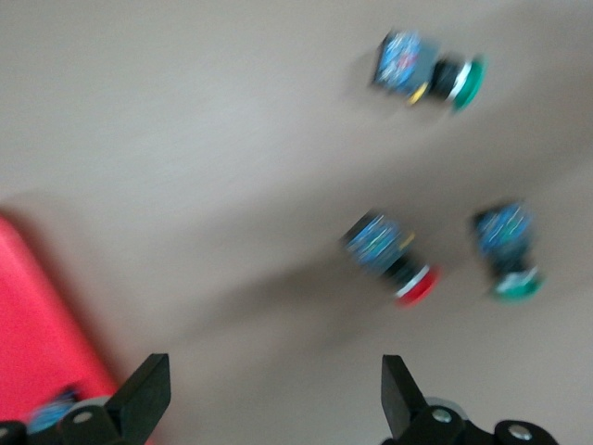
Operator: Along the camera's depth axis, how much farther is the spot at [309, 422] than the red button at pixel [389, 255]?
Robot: about 0.049 meters
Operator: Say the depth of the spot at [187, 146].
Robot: about 0.283 meters
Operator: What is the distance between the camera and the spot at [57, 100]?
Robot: about 0.269 meters
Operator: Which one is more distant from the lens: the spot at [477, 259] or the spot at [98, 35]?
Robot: the spot at [477, 259]
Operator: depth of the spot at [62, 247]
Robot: about 0.285 meters
